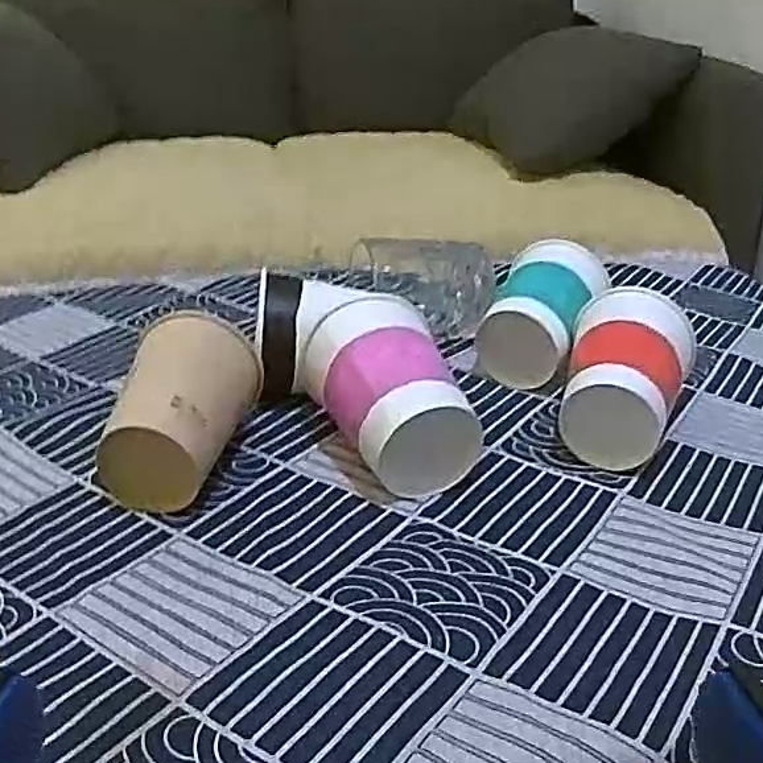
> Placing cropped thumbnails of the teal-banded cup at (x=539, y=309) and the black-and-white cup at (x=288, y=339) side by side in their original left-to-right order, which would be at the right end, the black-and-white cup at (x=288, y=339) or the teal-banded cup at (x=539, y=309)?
the teal-banded cup
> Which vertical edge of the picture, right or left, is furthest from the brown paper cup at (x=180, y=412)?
right
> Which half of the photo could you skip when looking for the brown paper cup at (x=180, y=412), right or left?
right
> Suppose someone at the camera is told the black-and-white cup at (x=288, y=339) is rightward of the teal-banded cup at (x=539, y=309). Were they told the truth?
no
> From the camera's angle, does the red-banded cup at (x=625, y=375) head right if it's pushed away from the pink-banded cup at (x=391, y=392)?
yes
